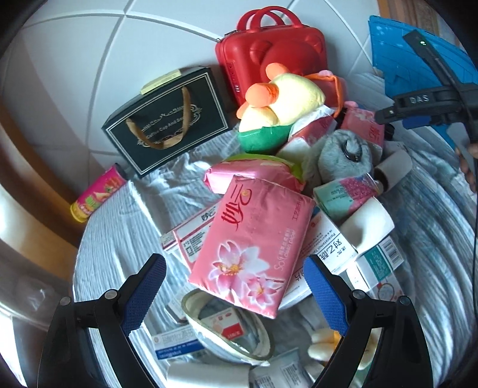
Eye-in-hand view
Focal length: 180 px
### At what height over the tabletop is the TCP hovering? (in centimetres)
Approx. 11.7 centimeters.

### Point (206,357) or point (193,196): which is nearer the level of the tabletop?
Point (193,196).

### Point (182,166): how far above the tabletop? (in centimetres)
Approx. 0.0 centimeters.

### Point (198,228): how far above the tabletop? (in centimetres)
Approx. 5.0 centimeters.

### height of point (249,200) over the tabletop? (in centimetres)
Approx. 11.2 centimeters.

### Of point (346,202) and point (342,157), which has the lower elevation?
Point (346,202).

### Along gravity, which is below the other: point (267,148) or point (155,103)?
Point (267,148).

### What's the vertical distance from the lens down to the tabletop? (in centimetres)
Approx. 23.9 centimeters.

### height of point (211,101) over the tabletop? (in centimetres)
Approx. 9.3 centimeters.

